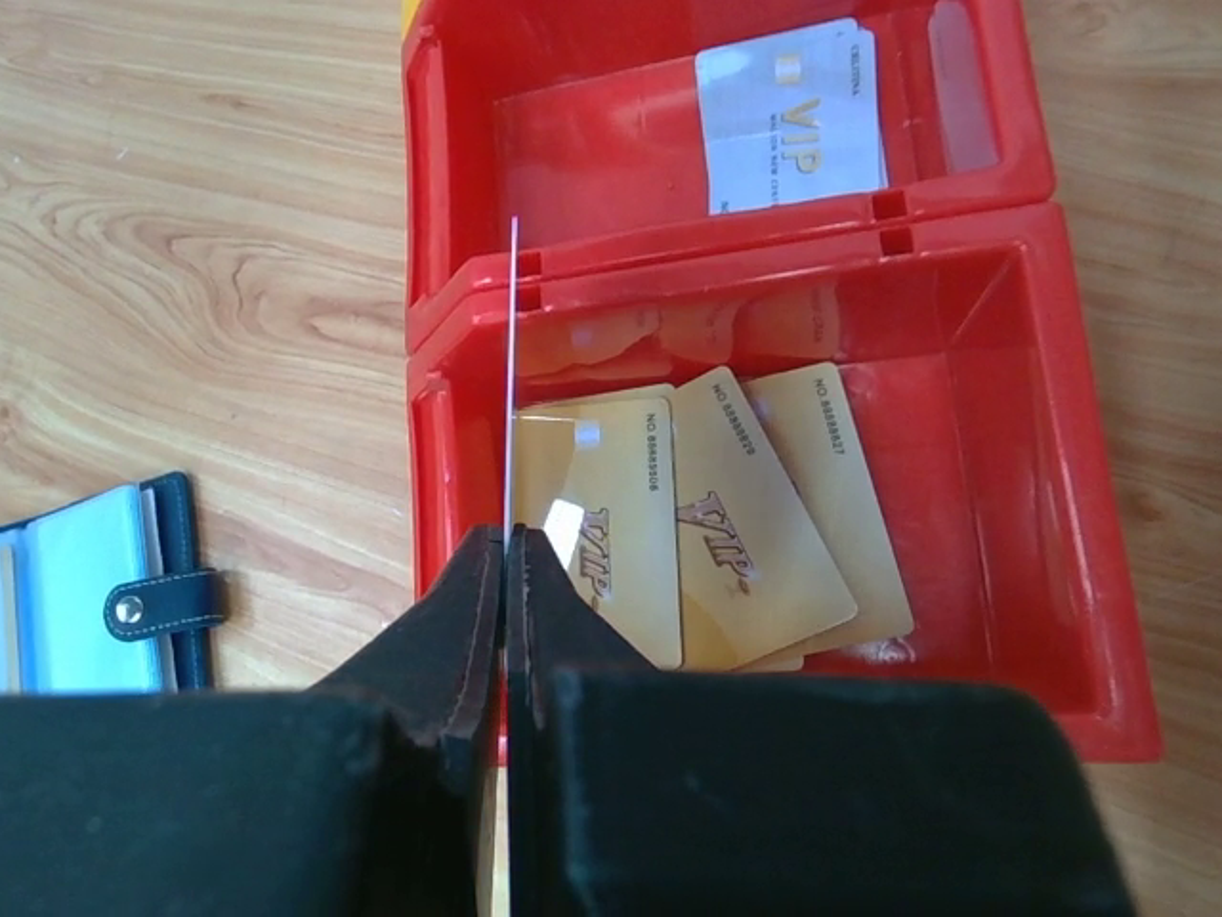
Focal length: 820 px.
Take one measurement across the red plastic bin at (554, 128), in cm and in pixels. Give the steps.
Real size: about 18.4 cm
Edge pixels: (409, 175), (1050, 166)
Size in pixels = sqrt((1050 - 409)^2 + (175 - 166)^2) = 641 px
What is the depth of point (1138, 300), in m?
0.240
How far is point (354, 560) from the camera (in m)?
0.302
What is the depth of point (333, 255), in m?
0.329
